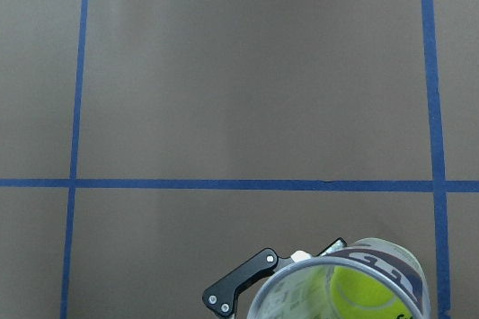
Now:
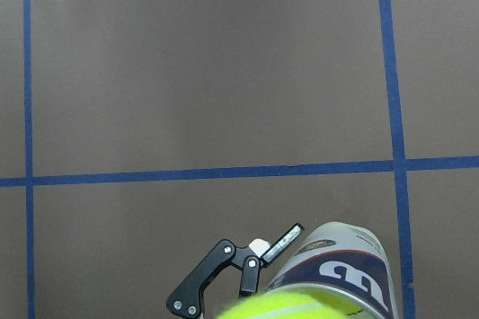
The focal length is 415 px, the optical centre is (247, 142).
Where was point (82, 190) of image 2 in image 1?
[121, 194]
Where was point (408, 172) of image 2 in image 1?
[448, 194]
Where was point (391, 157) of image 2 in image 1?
[430, 178]
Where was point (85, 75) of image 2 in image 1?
[132, 84]
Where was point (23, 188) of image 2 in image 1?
[66, 189]
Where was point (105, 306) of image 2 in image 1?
[134, 311]
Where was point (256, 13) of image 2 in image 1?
[299, 31]
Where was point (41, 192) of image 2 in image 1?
[83, 194]
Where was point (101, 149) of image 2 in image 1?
[141, 156]
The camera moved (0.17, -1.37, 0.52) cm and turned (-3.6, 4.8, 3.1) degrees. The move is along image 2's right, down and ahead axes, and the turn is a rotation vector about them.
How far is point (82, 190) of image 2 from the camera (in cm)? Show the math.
Match in image 1: (121, 194)
Lens distortion: small
Corrected for the turn = (121, 194) rotated by (3.6, -4.8, -3.1) degrees = (85, 177)
Shift in y = 177 - 190 = -13 px
Pixels from centre = 177 - 142 = 35 px
Depth = (focal length · move down - pixels from centre · move ahead) / shift = (415 · (-1.37) - 35 · 0.52) / (-13) = (-568.55 - 18.2) / (-13) = -586.75 / (-13) = 45.1 cm
